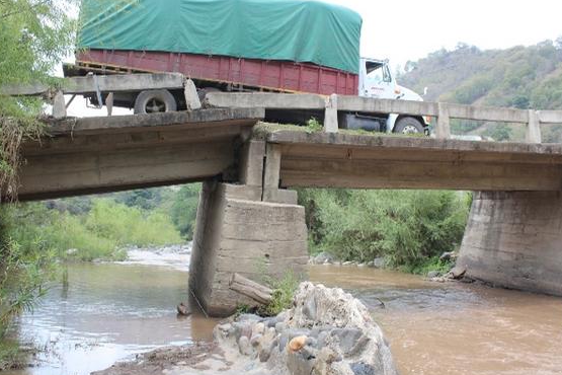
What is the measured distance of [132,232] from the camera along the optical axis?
35437 mm

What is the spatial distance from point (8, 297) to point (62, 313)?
11.5 feet

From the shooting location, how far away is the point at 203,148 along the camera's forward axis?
465 inches

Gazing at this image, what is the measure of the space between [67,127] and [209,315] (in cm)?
384

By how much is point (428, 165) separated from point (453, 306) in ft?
10.8

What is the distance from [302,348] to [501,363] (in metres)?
3.50

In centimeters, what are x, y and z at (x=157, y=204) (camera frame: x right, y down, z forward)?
(-1440, 195, 6842)

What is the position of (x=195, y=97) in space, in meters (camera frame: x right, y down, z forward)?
(-1.42, -1.49, 9.76)

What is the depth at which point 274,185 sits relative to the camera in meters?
10.7

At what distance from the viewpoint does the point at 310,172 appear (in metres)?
12.5

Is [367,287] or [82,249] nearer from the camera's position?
[367,287]

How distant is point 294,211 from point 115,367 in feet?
14.5

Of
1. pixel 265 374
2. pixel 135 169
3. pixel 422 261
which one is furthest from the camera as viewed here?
pixel 422 261

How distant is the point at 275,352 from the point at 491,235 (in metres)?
12.7

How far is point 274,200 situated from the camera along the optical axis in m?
10.6

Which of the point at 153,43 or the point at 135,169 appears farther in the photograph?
the point at 153,43

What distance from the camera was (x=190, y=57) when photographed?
13848 millimetres

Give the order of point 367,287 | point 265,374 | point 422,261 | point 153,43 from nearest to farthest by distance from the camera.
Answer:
1. point 265,374
2. point 153,43
3. point 367,287
4. point 422,261

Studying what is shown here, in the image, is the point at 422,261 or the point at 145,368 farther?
the point at 422,261

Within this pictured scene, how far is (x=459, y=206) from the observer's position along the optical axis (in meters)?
21.7

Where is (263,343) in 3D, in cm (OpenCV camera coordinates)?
(-20, 180, 678)

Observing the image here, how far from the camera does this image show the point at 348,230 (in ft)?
80.9

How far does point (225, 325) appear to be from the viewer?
8.24m
